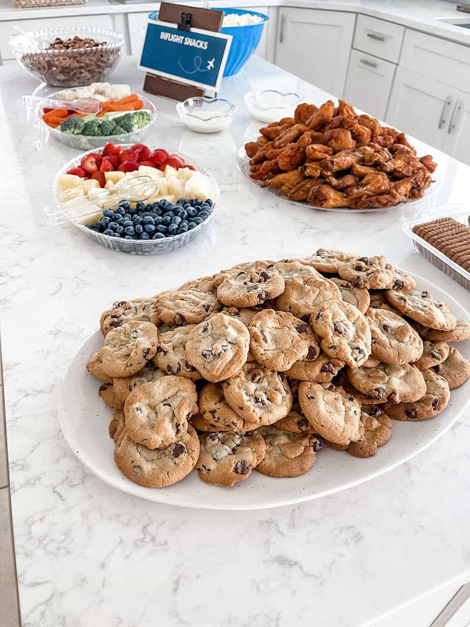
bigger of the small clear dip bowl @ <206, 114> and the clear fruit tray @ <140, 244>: clear fruit tray
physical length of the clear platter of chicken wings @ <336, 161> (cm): 33
